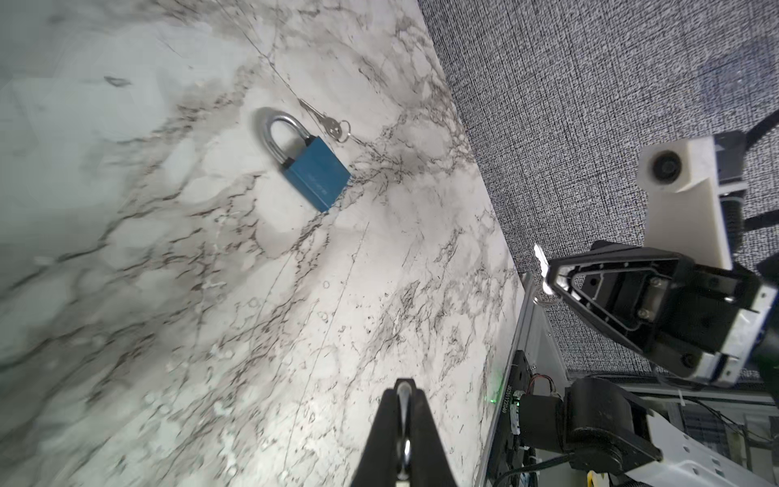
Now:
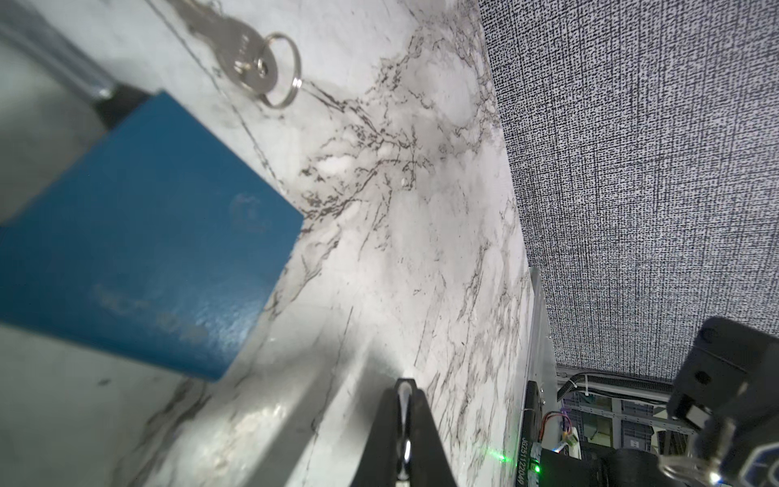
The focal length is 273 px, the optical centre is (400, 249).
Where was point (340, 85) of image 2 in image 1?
[363, 136]
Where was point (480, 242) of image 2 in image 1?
[454, 227]
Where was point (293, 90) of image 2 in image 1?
[347, 137]
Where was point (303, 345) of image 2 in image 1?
[349, 225]
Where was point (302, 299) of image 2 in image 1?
[349, 209]
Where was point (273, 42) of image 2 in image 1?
[341, 122]
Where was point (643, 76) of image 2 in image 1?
[569, 121]
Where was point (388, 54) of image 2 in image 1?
[386, 123]
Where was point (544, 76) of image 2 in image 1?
[505, 128]
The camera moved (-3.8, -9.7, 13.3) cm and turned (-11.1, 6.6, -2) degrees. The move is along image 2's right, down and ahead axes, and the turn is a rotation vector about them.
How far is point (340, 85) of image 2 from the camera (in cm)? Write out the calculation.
Same point in image 1: (363, 136)
Lens distortion: small, but non-square pixels can throw off triangulation
Estimated depth ≈ 11.3 cm
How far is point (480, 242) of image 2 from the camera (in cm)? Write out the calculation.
Same point in image 1: (454, 227)
Lens distortion: small
Corrected for the turn = (454, 227) rotated by (11.1, -6.6, 2) degrees = (425, 174)
Shift in y = 174 - 242 = -68 px
Pixels from centre = 174 - 249 = -75 px
Depth = (focal length · move down - pixels from centre · move ahead) / shift = (273 · (-9.7) - (-75) · 13.3) / (-68) = (-2648.1 - (-997.5)) / (-68) = -1650.6 / (-68) = 24.3 cm
